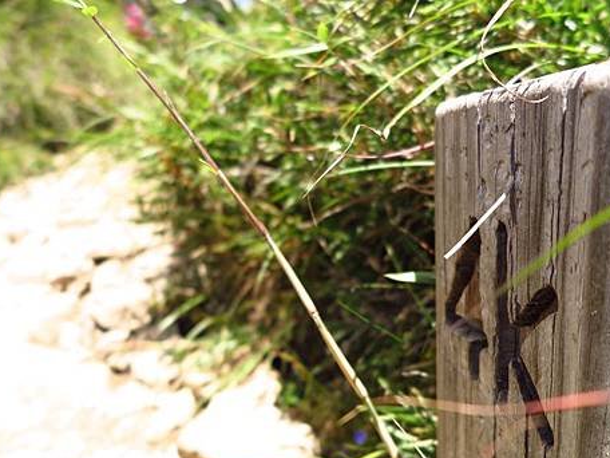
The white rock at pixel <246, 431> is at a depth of 1.3 m.
